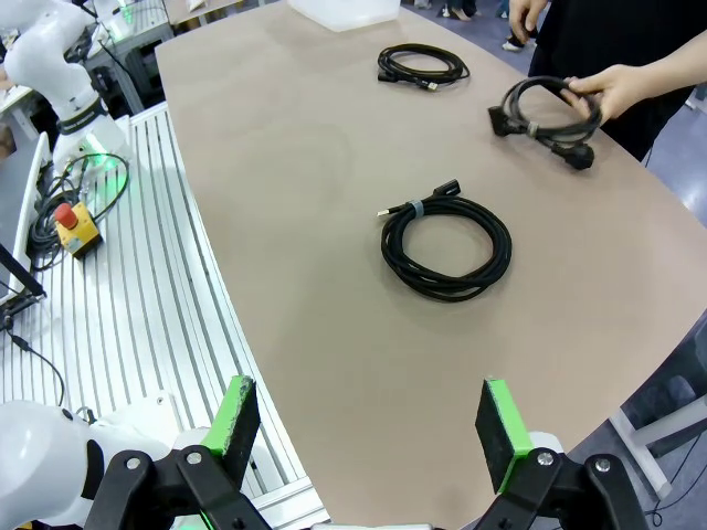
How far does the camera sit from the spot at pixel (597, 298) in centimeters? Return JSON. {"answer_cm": 37.0}
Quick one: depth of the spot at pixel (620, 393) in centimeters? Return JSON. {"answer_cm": 31.2}
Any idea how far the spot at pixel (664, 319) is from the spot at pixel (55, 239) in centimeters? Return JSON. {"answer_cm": 104.5}
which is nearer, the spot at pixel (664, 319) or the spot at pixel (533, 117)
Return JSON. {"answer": "spot at pixel (664, 319)"}
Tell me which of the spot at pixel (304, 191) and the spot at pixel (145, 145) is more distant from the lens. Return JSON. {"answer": "spot at pixel (145, 145)"}
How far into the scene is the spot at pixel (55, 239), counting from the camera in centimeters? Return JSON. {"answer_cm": 68.0}
